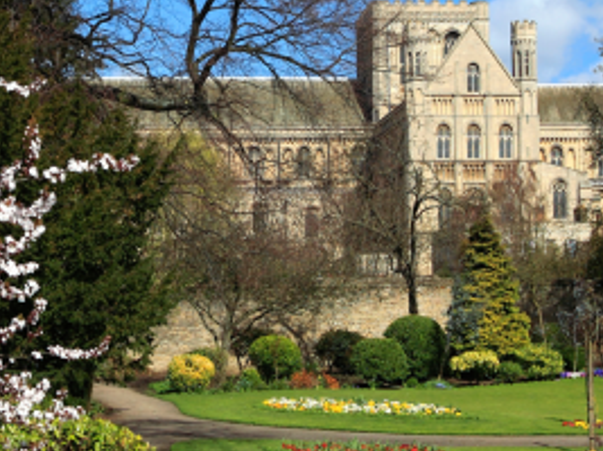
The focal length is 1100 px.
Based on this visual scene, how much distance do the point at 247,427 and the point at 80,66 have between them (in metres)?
7.65

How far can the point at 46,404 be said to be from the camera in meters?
10.6

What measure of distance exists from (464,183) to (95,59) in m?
52.1

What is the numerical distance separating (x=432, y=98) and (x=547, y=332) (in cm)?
3709

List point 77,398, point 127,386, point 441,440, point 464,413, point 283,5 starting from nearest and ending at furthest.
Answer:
point 77,398
point 283,5
point 441,440
point 464,413
point 127,386

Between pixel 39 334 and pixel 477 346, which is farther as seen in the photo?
pixel 477 346

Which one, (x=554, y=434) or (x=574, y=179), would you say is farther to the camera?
(x=574, y=179)

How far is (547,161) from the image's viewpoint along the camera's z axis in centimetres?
7694

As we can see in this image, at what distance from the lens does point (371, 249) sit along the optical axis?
122 feet

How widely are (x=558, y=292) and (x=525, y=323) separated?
3.86 m

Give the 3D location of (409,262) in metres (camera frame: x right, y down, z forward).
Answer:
(3.44, 1.20, 35.68)

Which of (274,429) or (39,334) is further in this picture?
(274,429)

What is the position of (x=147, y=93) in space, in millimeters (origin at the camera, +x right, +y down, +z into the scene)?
(-2758, -2363, 19621)

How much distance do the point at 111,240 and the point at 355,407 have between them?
12945mm

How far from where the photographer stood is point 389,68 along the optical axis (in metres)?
17.4

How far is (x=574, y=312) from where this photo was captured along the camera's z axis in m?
34.7

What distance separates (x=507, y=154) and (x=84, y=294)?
2459 inches

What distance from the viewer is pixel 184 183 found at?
685 inches

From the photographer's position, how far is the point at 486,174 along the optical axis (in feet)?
226

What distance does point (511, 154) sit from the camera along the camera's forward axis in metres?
71.5

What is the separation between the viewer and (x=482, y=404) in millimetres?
25911

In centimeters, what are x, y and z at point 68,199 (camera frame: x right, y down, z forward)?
(-247, -28, 1157)

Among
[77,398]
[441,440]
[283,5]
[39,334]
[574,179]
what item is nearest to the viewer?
[39,334]
